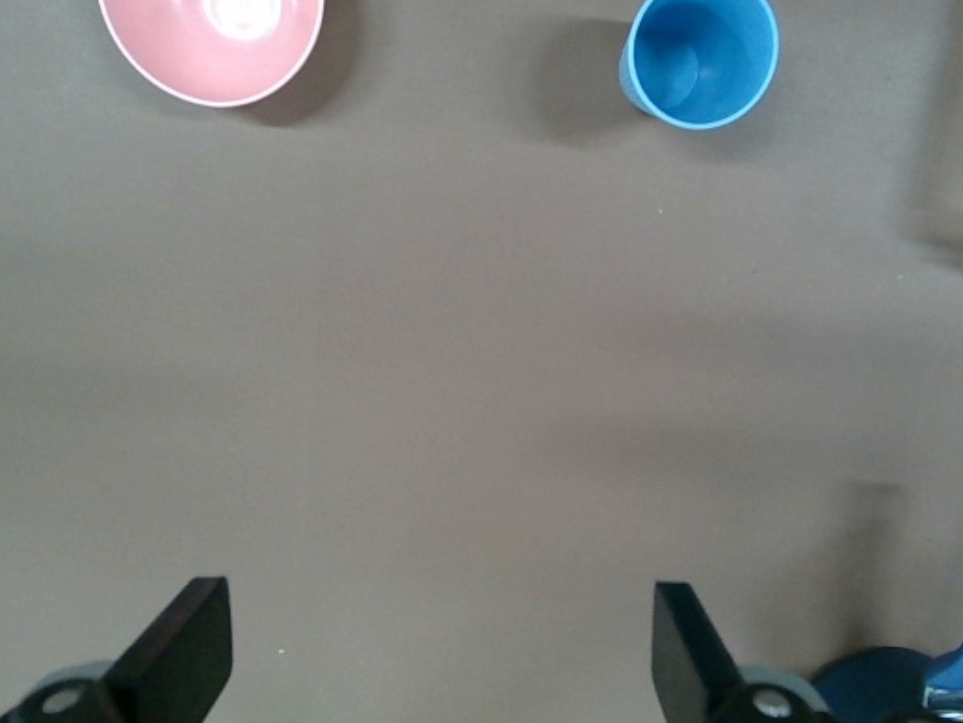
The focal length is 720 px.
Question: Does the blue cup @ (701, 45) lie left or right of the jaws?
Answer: right

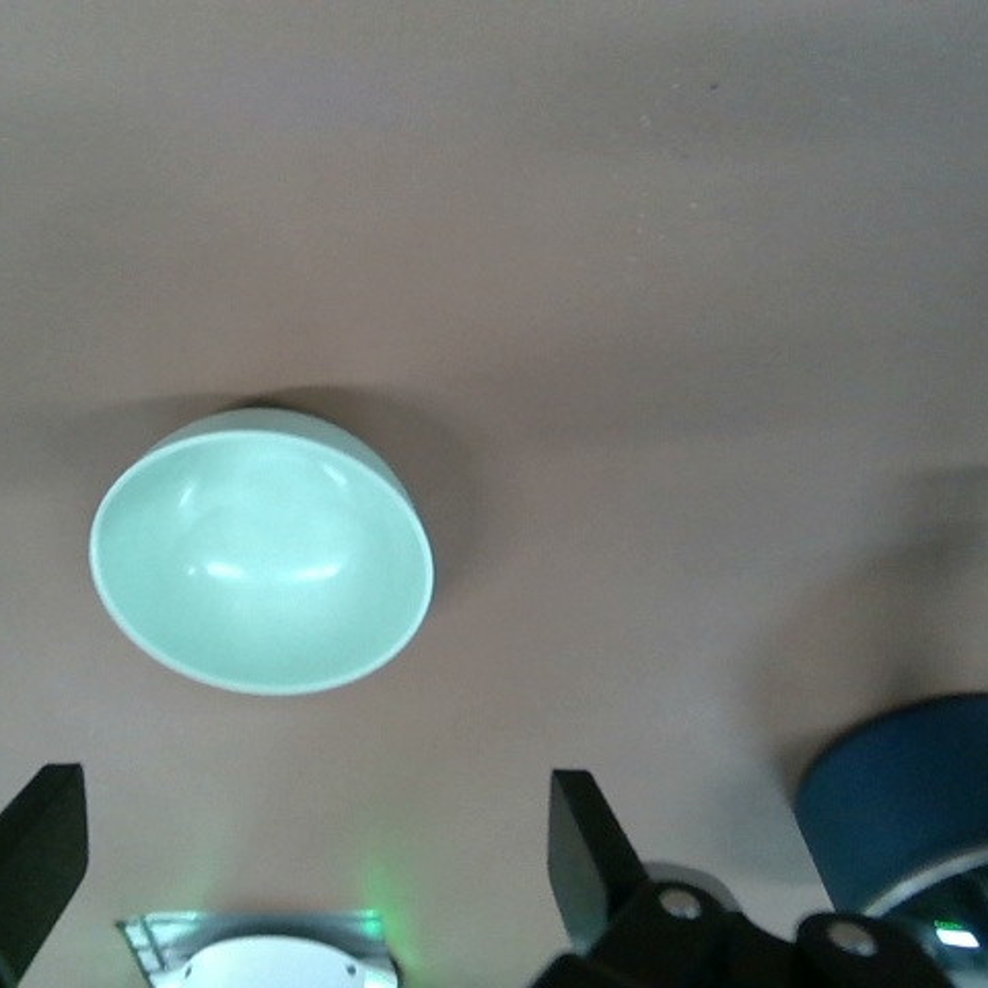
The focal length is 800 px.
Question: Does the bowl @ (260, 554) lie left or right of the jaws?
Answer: left

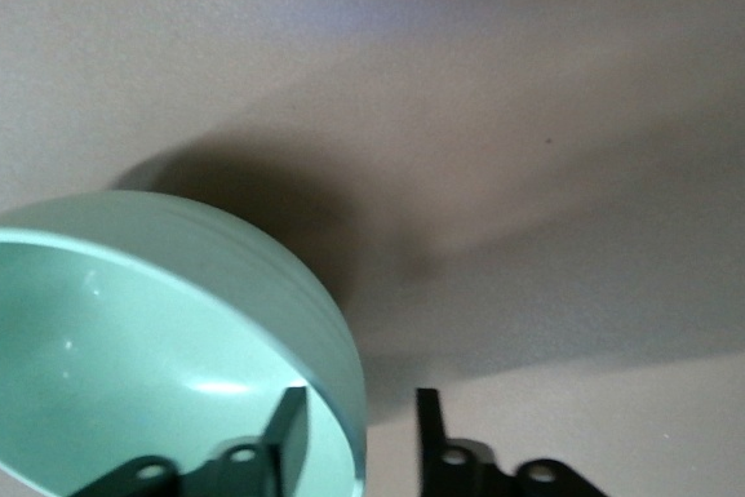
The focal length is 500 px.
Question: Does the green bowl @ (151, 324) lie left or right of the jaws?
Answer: left

